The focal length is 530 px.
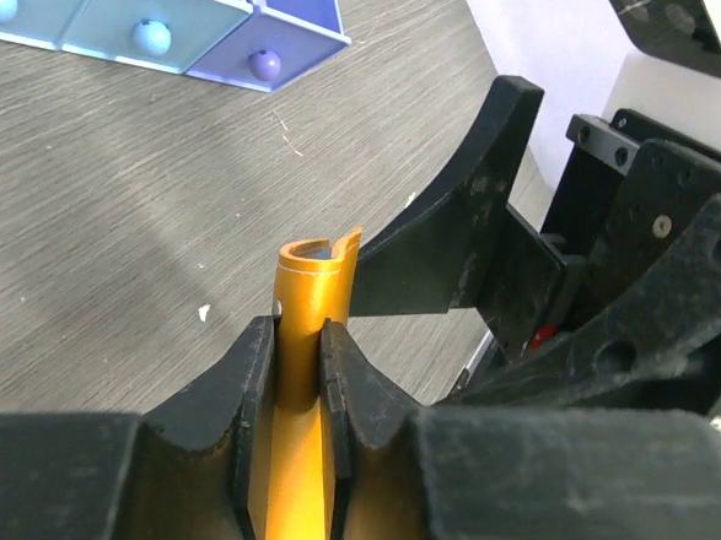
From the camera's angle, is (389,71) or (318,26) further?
(389,71)

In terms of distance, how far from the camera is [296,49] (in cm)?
31.9

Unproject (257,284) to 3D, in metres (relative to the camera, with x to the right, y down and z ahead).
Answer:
(-0.067, 0.009, 0.334)

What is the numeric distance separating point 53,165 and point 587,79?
1.943ft

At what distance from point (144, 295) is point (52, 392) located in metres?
0.067

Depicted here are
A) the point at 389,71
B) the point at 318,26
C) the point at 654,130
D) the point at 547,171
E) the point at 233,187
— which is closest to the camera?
the point at 654,130

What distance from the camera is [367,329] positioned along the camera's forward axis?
1.326 ft

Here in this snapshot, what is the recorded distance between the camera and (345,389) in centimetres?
9.2

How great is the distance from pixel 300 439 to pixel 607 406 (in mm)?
78

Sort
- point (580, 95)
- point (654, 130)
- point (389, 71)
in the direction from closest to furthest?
point (654, 130), point (389, 71), point (580, 95)

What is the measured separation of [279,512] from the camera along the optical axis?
0.477 ft

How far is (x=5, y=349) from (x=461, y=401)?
20.0 cm

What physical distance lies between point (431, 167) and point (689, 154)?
37.1 cm

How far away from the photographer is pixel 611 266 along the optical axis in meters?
0.172

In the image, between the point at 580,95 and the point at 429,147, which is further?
the point at 580,95

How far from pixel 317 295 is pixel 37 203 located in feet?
0.616

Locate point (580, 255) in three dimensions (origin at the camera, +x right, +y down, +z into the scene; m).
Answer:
(0.078, -0.005, 0.200)

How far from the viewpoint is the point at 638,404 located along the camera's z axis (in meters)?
0.141

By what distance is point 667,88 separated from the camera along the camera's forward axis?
16.8 cm

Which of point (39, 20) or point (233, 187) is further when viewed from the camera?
point (233, 187)

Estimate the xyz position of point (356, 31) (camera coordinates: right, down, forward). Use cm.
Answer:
(-0.4, -20.9, 46.3)

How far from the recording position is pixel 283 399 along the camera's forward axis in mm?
135

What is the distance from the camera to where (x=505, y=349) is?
0.220 m
